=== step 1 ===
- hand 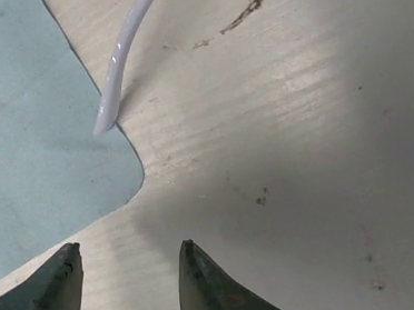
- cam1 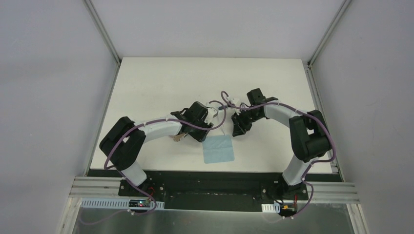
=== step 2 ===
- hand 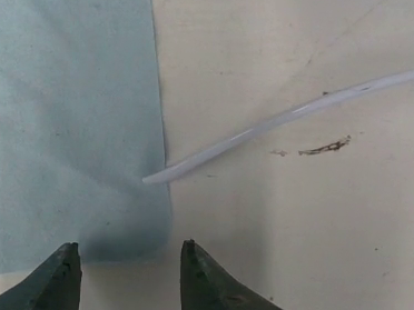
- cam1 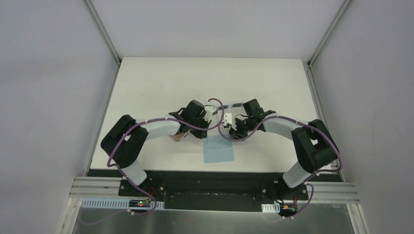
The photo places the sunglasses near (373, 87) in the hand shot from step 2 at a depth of 16.9 cm.
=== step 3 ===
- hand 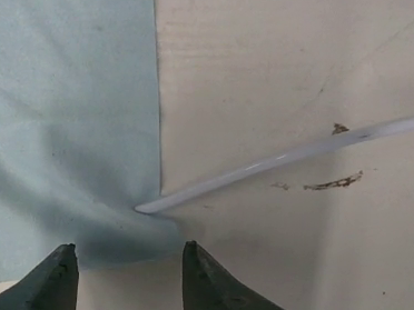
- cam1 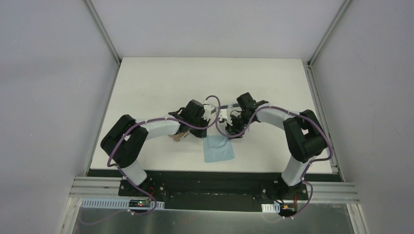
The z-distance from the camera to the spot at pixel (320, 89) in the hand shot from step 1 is 14.2 cm.
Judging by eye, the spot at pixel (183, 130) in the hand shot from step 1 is 15.5 cm from the camera.
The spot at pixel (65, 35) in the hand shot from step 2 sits 14.9 cm from the camera.
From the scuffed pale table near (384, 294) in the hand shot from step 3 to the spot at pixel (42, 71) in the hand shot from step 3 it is 12.8 cm.
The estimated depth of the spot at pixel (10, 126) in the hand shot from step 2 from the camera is 14.6 cm.
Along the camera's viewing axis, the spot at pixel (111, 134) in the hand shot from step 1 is 16.2 cm out.
